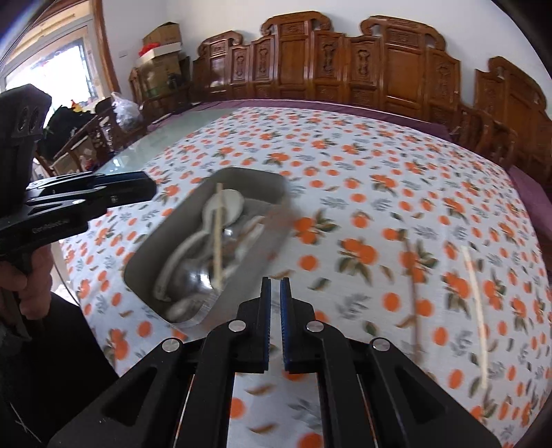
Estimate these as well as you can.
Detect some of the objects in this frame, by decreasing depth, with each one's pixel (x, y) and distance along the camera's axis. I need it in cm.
- white plastic bag: [129, 116], 134.0 cm
- cardboard box: [162, 74], 132.0 cm
- wooden chopstick: [217, 262], 22.1 cm
- gray metal tray: [141, 272], 20.5 cm

